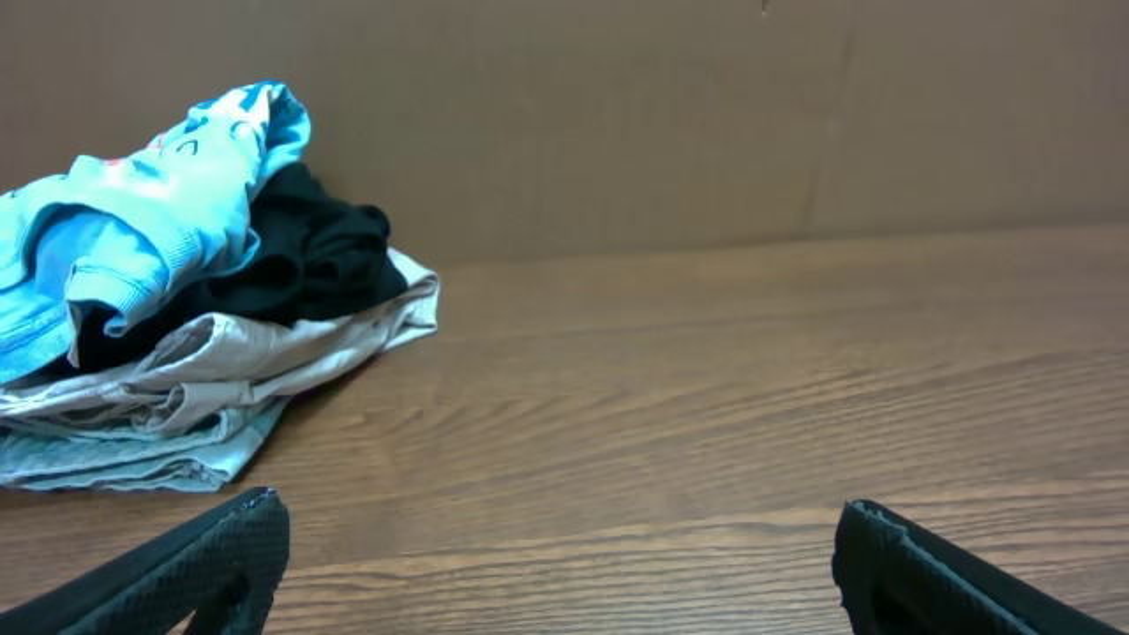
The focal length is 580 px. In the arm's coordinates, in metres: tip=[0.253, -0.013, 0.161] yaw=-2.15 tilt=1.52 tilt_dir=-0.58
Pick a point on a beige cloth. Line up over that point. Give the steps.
Beige cloth: pixel (302, 343)
Spot straight below the gripper: below the picture
Offset right in the picture ≈ -0.161 m
Offset up in the picture ≈ 0.234 m
Picture right, in the arm's axes = (cos(yaw), sin(yaw)) = (cos(-2.15), sin(-2.15)) = (-0.547, -0.837)
Picture up, in the arm's axes = (-sin(yaw), cos(yaw)) = (0.837, -0.547)
Move = offset right × picture right + offset up × picture up = -0.161 × (-0.547, -0.837) + 0.234 × (0.837, -0.547) = (0.284, 0.007) m
New position = tip + move = (0.253, -0.013) + (0.284, 0.007) = (0.537, -0.006) m
Length of the move = √(0.284² + 0.007²) = 0.284 m
Lined up already (within 0.02 m)? 0.284 ≥ 0.02, so no
